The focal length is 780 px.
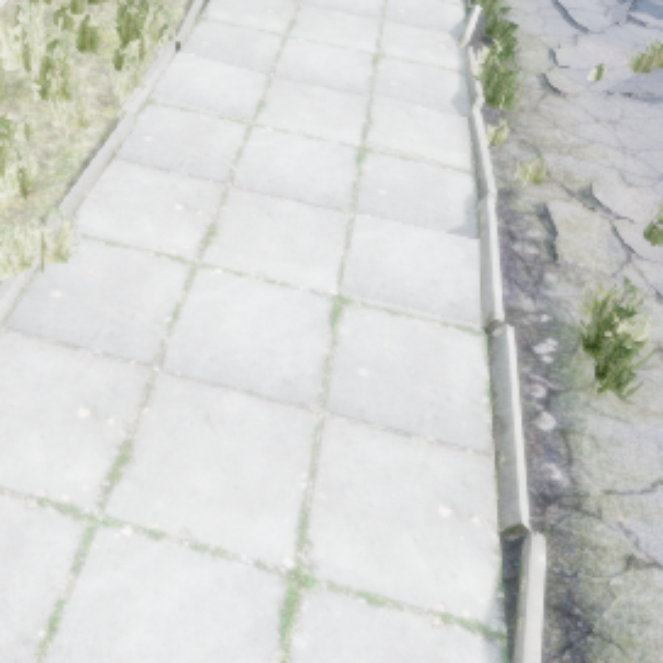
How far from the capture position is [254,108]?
694cm

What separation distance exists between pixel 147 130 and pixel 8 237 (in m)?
2.25

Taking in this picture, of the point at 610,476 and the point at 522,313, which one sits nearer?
the point at 610,476

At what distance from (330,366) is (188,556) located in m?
1.52

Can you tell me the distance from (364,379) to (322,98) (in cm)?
348

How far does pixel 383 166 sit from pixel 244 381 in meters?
2.78

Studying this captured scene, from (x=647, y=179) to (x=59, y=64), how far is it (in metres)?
5.37

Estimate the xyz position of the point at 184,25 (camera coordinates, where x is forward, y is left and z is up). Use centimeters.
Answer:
(759, 153, 319)

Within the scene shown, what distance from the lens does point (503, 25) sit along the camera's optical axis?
8767 mm

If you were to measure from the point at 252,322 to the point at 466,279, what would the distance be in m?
1.65

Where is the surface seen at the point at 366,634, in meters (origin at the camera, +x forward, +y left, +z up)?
(3.88, -0.12, -1.33)

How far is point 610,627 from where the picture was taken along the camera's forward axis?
422cm

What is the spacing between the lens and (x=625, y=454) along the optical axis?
197 inches

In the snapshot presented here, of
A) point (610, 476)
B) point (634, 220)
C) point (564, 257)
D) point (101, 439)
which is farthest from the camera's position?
point (634, 220)

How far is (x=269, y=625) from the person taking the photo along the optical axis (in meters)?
3.79

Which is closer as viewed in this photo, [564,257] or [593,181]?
[564,257]

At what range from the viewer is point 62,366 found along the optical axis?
447 cm

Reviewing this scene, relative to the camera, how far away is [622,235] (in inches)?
261

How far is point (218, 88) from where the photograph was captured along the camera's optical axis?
702 cm

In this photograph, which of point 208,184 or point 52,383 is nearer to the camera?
point 52,383

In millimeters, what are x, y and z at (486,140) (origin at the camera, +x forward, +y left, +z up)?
(7085, -1351, 1753)

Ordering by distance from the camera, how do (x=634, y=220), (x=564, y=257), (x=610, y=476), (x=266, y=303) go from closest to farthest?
(x=610, y=476)
(x=266, y=303)
(x=564, y=257)
(x=634, y=220)

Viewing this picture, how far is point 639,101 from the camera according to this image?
859cm
